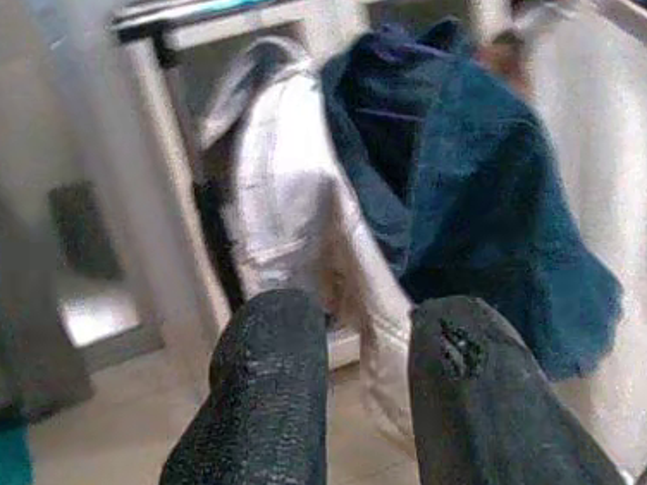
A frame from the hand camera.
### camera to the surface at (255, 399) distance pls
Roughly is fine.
0.07 m

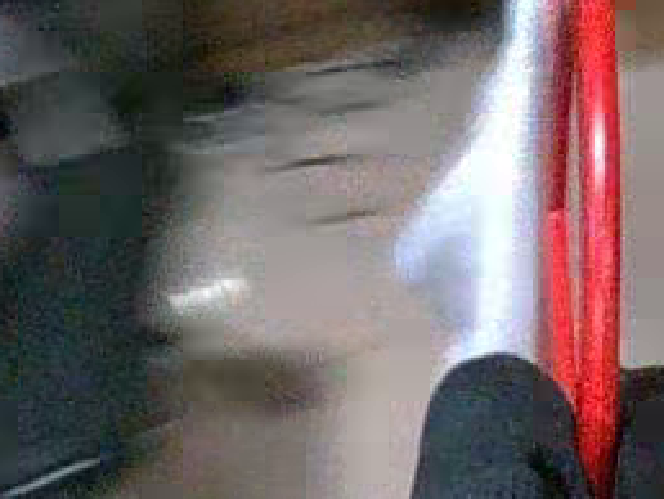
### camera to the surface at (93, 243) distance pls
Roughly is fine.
0.92 m

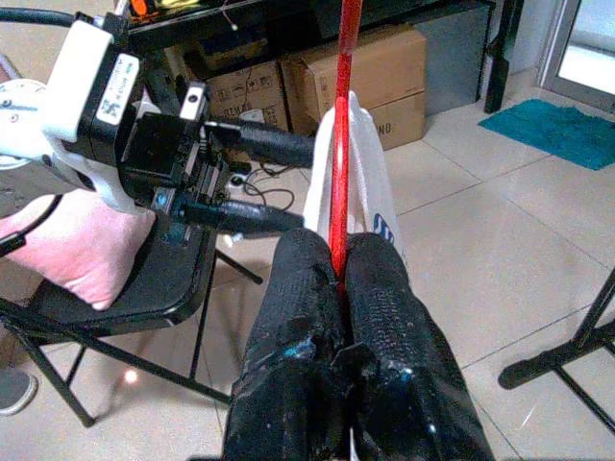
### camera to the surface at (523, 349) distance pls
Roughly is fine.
0.91 m

